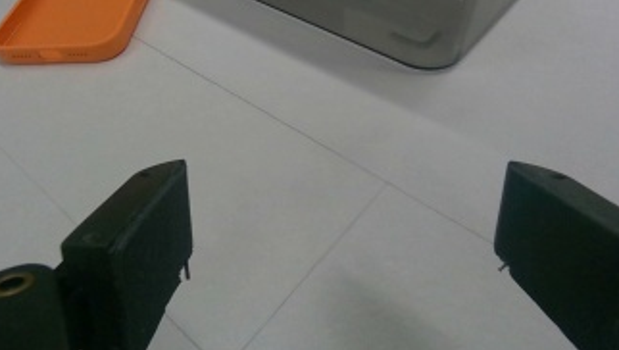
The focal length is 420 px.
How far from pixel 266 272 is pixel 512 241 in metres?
0.088

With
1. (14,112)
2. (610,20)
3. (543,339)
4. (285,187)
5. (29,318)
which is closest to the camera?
(29,318)

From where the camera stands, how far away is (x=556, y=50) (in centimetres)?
22.0

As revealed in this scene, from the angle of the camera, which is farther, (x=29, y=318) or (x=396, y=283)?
(x=396, y=283)

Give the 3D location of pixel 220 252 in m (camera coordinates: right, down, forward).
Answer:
(-0.034, 0.029, 0.158)

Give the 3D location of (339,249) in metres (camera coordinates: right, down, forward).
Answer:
(0.011, 0.028, 0.157)

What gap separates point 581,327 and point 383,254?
0.083m

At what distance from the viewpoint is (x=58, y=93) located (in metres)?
0.216

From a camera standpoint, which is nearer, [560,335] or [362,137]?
[560,335]

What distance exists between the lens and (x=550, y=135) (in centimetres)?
18.5

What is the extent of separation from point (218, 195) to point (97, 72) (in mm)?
113

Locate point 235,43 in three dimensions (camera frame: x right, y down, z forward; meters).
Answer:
(-0.042, -0.075, 0.235)

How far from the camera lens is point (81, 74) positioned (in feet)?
0.737

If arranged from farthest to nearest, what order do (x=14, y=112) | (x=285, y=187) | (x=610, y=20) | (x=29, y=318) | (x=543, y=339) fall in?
(x=610, y=20)
(x=14, y=112)
(x=285, y=187)
(x=543, y=339)
(x=29, y=318)

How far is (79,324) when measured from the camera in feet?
0.214

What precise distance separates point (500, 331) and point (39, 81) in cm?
24.7

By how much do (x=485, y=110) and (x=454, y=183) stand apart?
1.87 inches

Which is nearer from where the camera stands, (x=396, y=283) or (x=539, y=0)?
(x=396, y=283)

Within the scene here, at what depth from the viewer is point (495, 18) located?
8.94 inches

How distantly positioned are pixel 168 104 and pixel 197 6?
0.088m

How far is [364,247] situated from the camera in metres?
0.157

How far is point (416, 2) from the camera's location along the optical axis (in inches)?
7.33

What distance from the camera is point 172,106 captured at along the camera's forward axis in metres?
0.206
